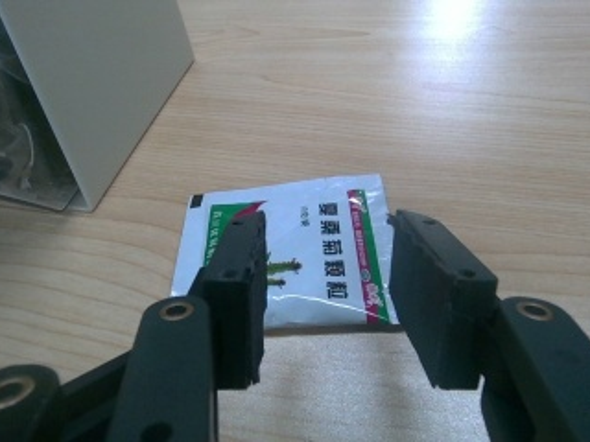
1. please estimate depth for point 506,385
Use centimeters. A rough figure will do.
Roughly 6 cm.
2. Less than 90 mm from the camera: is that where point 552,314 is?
Yes.
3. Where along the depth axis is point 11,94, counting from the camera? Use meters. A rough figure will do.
Roughly 0.15 m.
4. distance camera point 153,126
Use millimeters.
Roughly 217 mm.
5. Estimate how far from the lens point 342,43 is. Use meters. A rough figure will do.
Roughly 0.25 m.
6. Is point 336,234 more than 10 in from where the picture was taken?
No.
